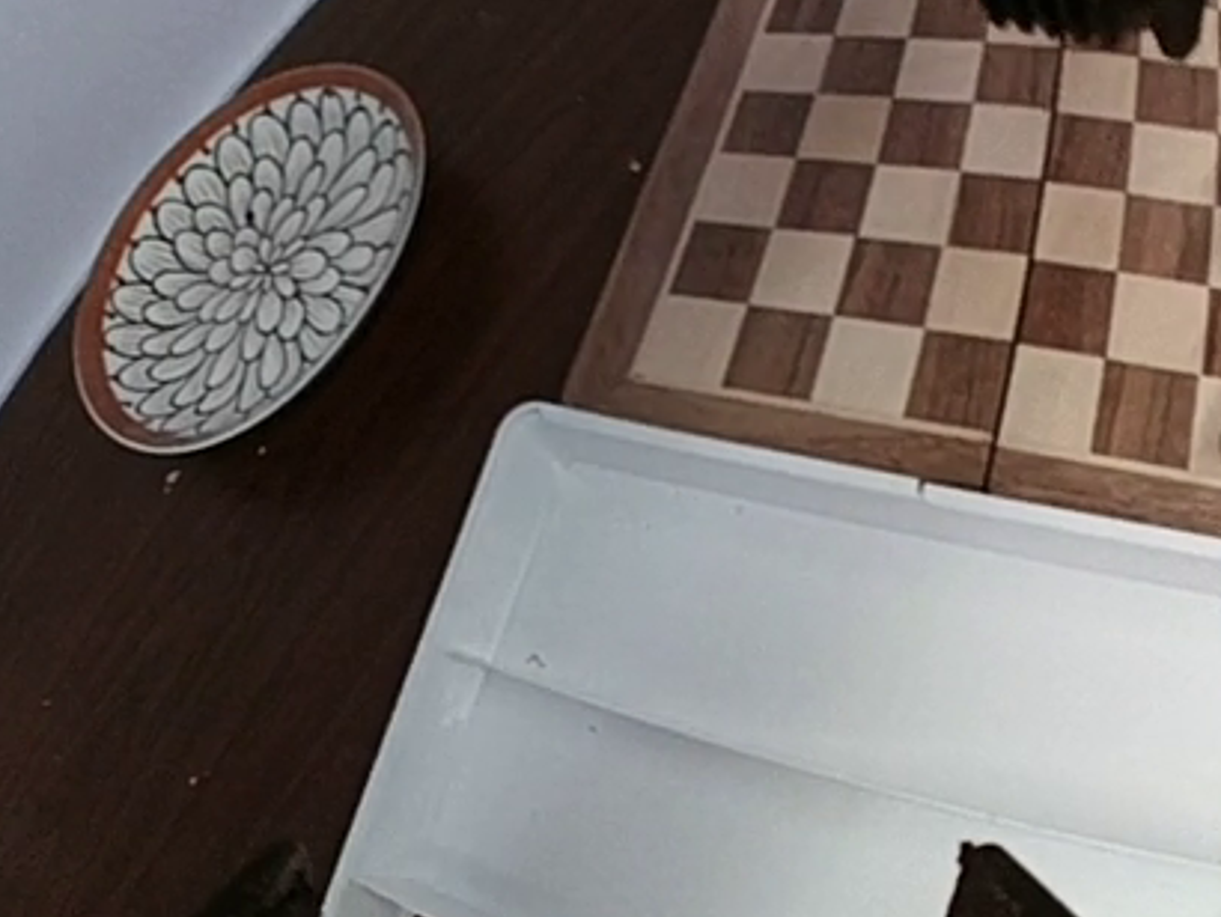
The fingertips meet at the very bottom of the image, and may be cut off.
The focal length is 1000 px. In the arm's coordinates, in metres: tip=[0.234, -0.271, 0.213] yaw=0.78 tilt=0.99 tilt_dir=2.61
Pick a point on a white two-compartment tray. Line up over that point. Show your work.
White two-compartment tray: pixel (728, 689)
Going straight down, the gripper lands at: (883, 893)
Offset right in the image ≈ -0.044 m
Offset up in the image ≈ 0.065 m
Image right, in the arm's axes = (cos(yaw), sin(yaw)) = (cos(0.78), sin(0.78)) = (0.711, 0.703)
Image up, in the arm's axes = (-sin(yaw), cos(yaw)) = (-0.703, 0.711)
Move = offset right × image right + offset up × image up = -0.044 × (0.711, 0.703) + 0.065 × (-0.703, 0.711) = (-0.077, 0.015) m
New position = tip + move = (0.234, -0.271) + (-0.077, 0.015) = (0.157, -0.256) m
Distance to move = √((-0.077)² + 0.015²) = 0.078 m
Lined up before moving (within 0.02 m)? 0.078 ≥ 0.02, so no
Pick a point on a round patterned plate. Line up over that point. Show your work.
Round patterned plate: pixel (251, 251)
Going straight down, the gripper lands at: (883, 893)
Offset right in the image ≈ -0.269 m
Offset up in the image ≈ 0.281 m
Image right, in the arm's axes = (cos(yaw), sin(yaw)) = (cos(0.78), sin(0.78)) = (0.711, 0.703)
Image up, in the arm's axes = (-sin(yaw), cos(yaw)) = (-0.703, 0.711)
Move = offset right × image right + offset up × image up = -0.269 × (0.711, 0.703) + 0.281 × (-0.703, 0.711) = (-0.389, 0.011) m
New position = tip + move = (0.234, -0.271) + (-0.389, 0.011) = (-0.155, -0.260) m
Distance to move = √((-0.389)² + 0.011²) = 0.389 m
Lined up before moving (within 0.02 m)? 0.389 ≥ 0.02, so no
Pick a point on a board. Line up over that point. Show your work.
Board: pixel (927, 242)
Going straight down, the gripper lands at: (883, 893)
Offset right in the image ≈ 0.036 m
Offset up in the image ≈ 0.195 m
Image right, in the arm's axes = (cos(yaw), sin(yaw)) = (cos(0.78), sin(0.78)) = (0.711, 0.703)
Image up, in the arm's axes = (-sin(yaw), cos(yaw)) = (-0.703, 0.711)
Move = offset right × image right + offset up × image up = 0.036 × (0.711, 0.703) + 0.195 × (-0.703, 0.711) = (-0.111, 0.164) m
New position = tip + move = (0.234, -0.271) + (-0.111, 0.164) = (0.123, -0.107) m
Distance to move = √((-0.111)² + 0.164²) = 0.198 m
Lined up before moving (within 0.02 m)? 0.198 ≥ 0.02, so no
